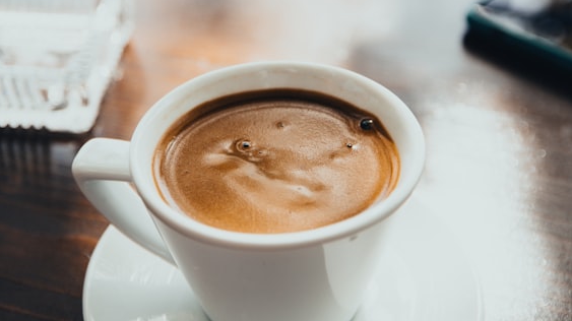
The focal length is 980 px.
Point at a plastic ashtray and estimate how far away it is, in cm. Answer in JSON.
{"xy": [6, 46], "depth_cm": 41.5}
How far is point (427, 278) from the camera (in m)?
0.298
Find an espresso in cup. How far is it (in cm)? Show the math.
Position in the image: (274, 163)
Opposite edges: (152, 167), (398, 158)
Apparent size = √((398 − 152)² + (167 − 158)²) = 246 px
Physical size ≈ 7.2 cm
Distance = focal length × physical size ÷ apparent size = 980 × 7.2 ÷ 246 = 28.7 cm
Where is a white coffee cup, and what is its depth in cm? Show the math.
Position in the image: (255, 263)
Opposite edges: (72, 163), (380, 251)
Apparent size = √((380 − 72)² + (251 − 163)²) = 320 px
Physical size ≈ 8.7 cm
Distance = focal length × physical size ÷ apparent size = 980 × 8.7 ÷ 320 = 26.6 cm
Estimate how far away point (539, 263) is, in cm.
31.9
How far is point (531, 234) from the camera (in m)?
0.330
